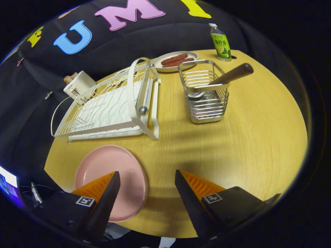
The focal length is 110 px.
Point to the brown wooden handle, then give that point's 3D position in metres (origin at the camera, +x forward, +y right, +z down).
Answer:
(232, 74), at (0.108, 0.086, -0.070)

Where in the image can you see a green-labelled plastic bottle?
[220, 43]

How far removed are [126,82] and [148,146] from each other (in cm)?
38.8

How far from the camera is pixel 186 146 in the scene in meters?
0.198

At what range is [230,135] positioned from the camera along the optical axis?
0.181 m

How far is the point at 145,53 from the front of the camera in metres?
0.557

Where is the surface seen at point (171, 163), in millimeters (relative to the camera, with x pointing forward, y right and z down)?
(187, 13, 79)

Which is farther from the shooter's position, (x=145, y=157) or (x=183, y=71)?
(x=183, y=71)

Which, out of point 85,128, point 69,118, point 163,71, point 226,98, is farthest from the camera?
point 69,118

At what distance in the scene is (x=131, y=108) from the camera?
159 millimetres

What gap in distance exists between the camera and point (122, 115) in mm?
311

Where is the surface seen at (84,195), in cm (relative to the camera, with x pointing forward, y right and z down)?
(6.1, -6.9, 7.5)

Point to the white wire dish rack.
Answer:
(110, 107)

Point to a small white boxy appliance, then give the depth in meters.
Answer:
[79, 84], 0.419 meters

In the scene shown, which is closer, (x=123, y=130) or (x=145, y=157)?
(x=145, y=157)

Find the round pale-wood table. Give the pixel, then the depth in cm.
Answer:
[234, 144], 16.8 cm

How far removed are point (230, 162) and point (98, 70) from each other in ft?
2.942

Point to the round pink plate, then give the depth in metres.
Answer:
[112, 159], 0.222 metres

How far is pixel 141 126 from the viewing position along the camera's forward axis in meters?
0.181

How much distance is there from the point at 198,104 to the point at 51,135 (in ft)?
3.806

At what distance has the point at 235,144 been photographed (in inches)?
6.57

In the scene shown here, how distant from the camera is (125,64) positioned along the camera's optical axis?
61.3 cm

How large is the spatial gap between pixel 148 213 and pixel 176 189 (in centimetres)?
7.3
